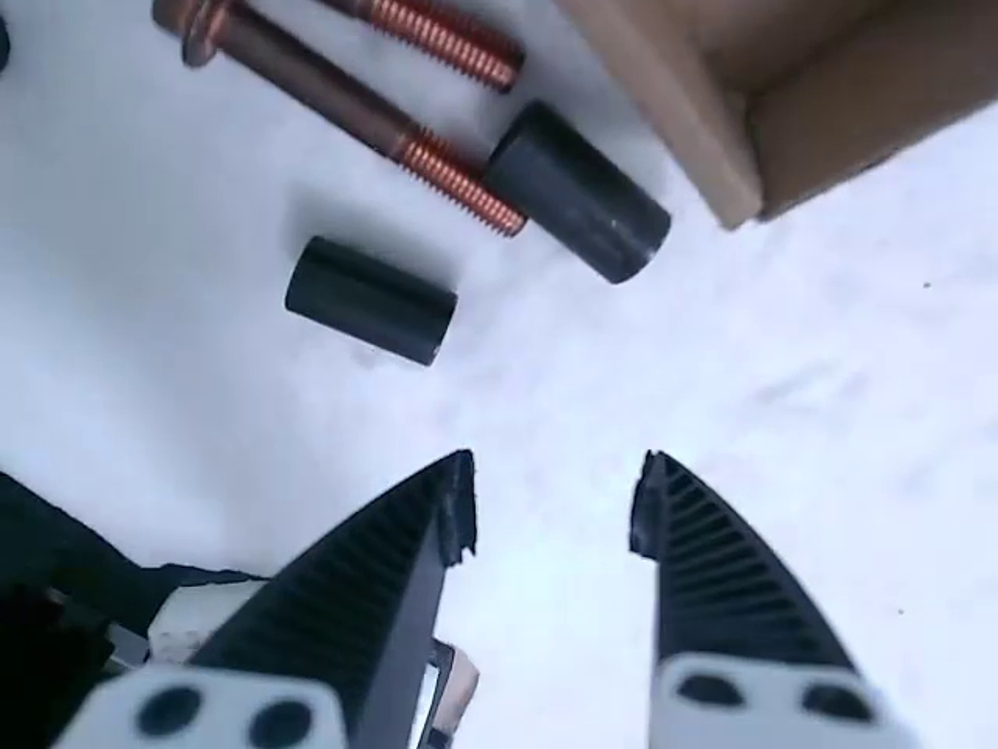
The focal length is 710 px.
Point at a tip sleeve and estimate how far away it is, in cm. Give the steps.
Position in the image: (577, 189)
Edges: (504, 136), (654, 252)
Size in the image = √((654 − 504)² + (252 − 136)²) = 190 px
Real size ≈ 3.5 cm
Depth = focal length × real size ÷ size in the image = 710 × 3.5 ÷ 190 = 13.1 cm
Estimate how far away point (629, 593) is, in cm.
21.9
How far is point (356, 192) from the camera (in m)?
0.151
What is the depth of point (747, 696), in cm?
7.1
